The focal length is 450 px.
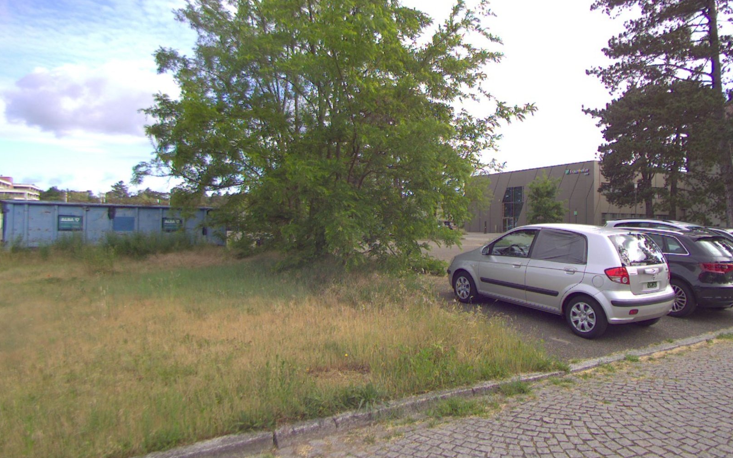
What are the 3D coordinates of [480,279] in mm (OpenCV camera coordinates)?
(1988, 838, 7717)

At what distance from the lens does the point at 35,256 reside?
43.8ft

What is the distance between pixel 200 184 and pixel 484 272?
9.30m

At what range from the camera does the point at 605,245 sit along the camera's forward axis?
5.83 m

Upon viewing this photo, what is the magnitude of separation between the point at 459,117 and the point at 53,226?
13278 mm

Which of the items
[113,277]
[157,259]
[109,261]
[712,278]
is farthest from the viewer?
[157,259]

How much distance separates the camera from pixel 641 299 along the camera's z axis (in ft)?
18.8

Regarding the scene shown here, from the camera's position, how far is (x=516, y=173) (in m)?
71.5

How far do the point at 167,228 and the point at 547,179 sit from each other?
4701 cm

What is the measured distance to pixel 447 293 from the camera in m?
8.55

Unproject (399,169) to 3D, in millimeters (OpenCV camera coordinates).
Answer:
(757, -1296, 9996)

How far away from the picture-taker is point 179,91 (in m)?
8.23

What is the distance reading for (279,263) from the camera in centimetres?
1008

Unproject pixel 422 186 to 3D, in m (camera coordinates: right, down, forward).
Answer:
(1.10, -0.80, 8.71)

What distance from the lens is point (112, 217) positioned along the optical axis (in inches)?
627

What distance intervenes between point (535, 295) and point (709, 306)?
3823 mm

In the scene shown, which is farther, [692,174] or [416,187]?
[692,174]

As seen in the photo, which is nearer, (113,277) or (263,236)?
(113,277)

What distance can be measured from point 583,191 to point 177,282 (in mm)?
61904

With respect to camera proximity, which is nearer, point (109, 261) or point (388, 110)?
point (388, 110)

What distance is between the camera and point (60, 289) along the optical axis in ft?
27.0

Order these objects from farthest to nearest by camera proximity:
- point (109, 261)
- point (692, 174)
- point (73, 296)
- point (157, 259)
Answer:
point (692, 174) → point (157, 259) → point (109, 261) → point (73, 296)

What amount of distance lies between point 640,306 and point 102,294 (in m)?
8.42
